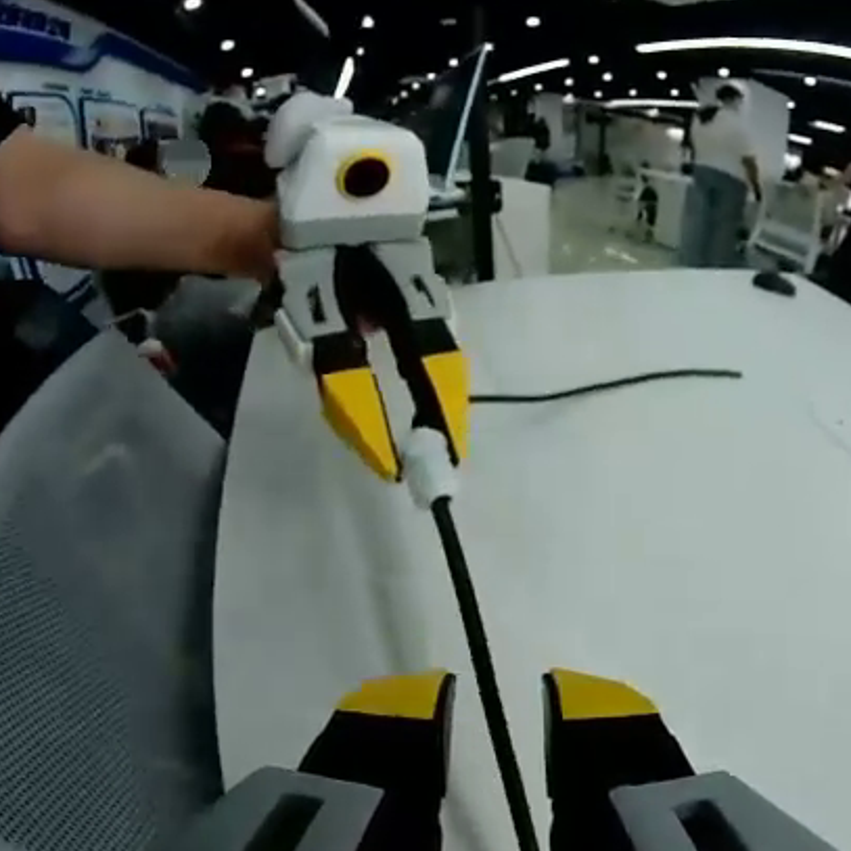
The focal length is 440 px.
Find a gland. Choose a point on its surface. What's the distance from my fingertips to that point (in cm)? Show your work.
Where the fingertips would meet: at (491, 661), depth ≈ 12.5 cm
Gland: at (425, 479), depth ≈ 16.6 cm
Forward = object depth − fingertip depth = 16.6 − 12.5 = 4.1 cm
Right of the fingertips ≈ -2.4 cm
Down from the fingertips ≈ -5.4 cm
Distance = √(forward² + right² + down²) = √(4.1² + (-2.4)² + (-5.4)²) = 7.2 cm
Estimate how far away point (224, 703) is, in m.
0.195
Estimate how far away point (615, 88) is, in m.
3.950
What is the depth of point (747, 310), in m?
0.607
